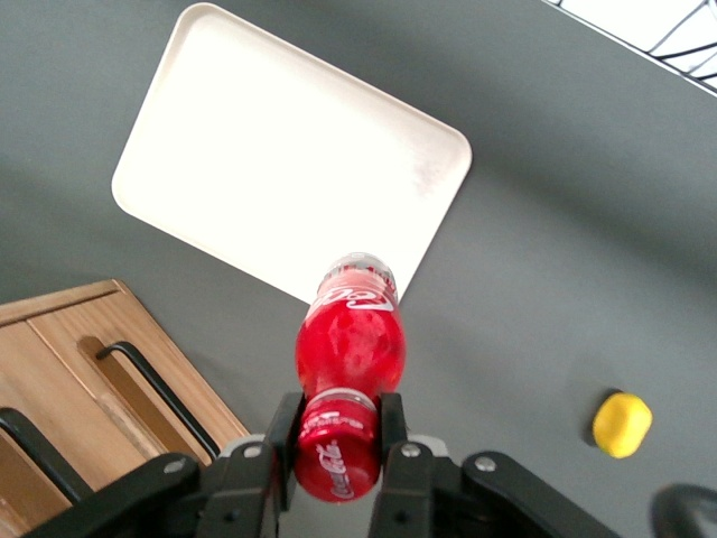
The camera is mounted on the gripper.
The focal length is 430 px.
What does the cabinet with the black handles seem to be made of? It seems to be made of light brown wood, or something with a wood-look finish.
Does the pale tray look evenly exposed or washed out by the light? Mostly washed out
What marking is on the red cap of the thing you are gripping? White lettering
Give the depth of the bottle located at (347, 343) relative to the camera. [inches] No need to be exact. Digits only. 6
